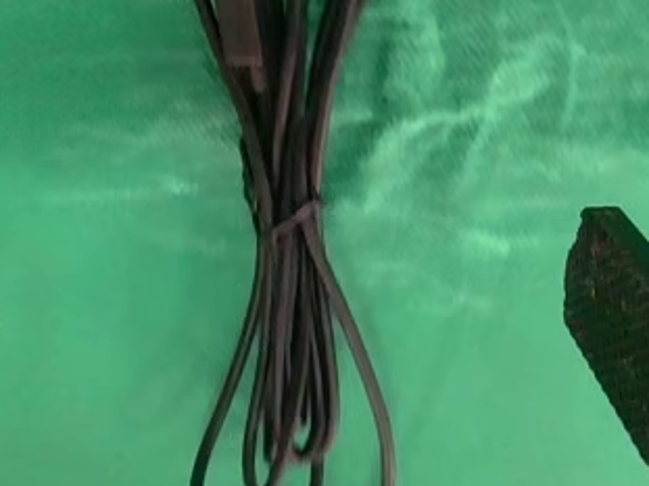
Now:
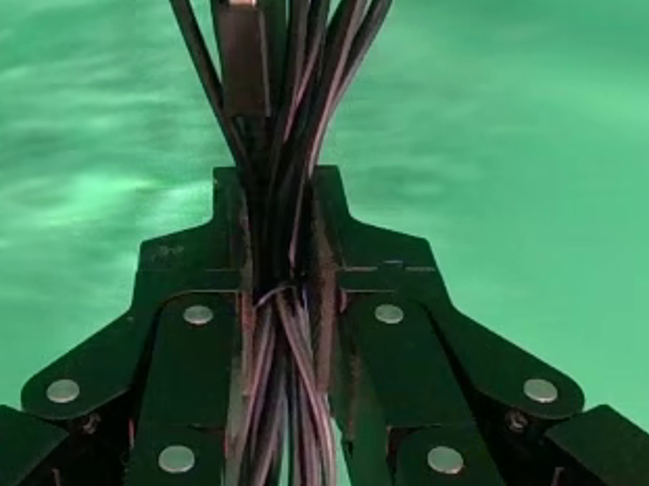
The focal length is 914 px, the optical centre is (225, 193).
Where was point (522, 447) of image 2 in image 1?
on the gripper
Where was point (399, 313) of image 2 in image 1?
on the gripper
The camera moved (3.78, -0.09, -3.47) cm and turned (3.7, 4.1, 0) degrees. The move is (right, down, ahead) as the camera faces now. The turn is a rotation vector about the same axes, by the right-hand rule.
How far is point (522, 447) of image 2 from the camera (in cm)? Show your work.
In image 1: it moves with the camera, so can't triangulate
Estimated depth ≈ 9.7 cm
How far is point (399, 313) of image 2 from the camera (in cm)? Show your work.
In image 1: it moves with the camera, so can't triangulate
Estimated depth ≈ 11.3 cm
